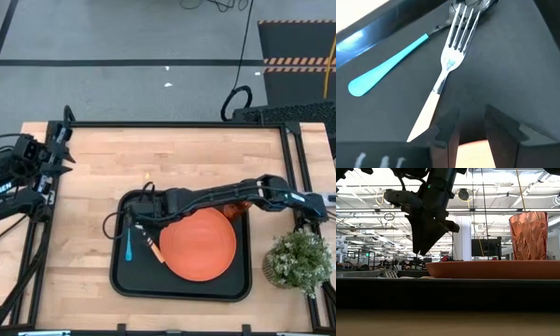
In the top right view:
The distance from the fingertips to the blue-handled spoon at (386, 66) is 11.5 centimetres.
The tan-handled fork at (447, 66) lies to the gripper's left.
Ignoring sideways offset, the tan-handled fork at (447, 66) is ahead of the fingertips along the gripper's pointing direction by 6.6 centimetres.
